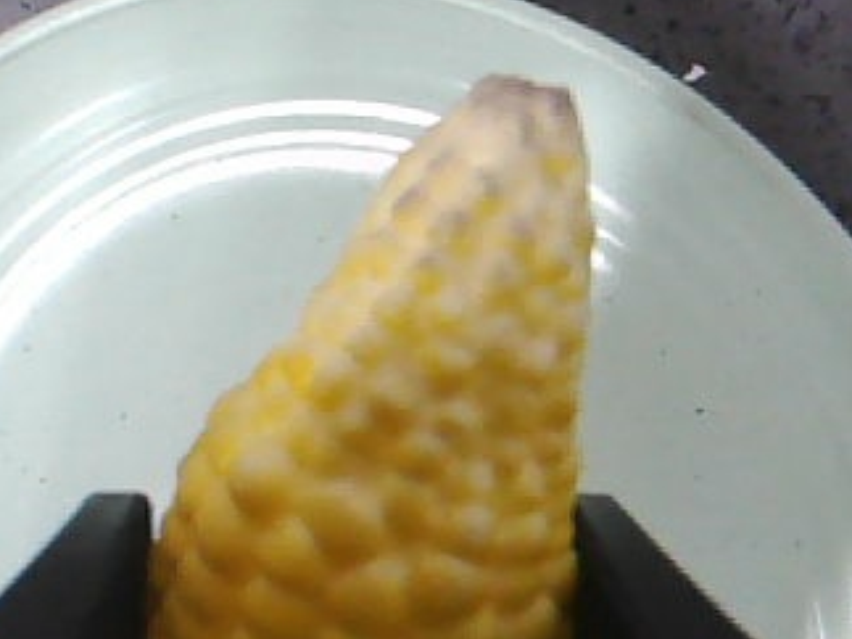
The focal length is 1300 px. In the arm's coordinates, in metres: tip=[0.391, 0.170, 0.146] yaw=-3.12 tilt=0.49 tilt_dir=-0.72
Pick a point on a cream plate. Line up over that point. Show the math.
Cream plate: at (1, 326)
Going straight down, the gripper lands at: (359, 592)
Gap right in the image: about -0.085 m
Gap up in the image: about 0.015 m
Image right, in the arm's axes = (cos(yaw), sin(yaw)) = (cos(-3.12), sin(-3.12)) = (-1.000, -0.022)
Image up, in the arm's axes = (-sin(yaw), cos(yaw)) = (0.022, -1.000)
Move = gap right * image right + gap up * image up = -0.085 * (-1.000, -0.022) + 0.015 * (0.022, -1.000) = (0.085, -0.013) m
Goal = tip + move = (0.391, 0.170) + (0.085, -0.013) = (0.476, 0.157) m
Length of the move = sqrt(0.085^2 + (-0.013)^2) = 0.086 m
Lined up before the move (within 0.02 m)? 0.086 >= 0.02, so no
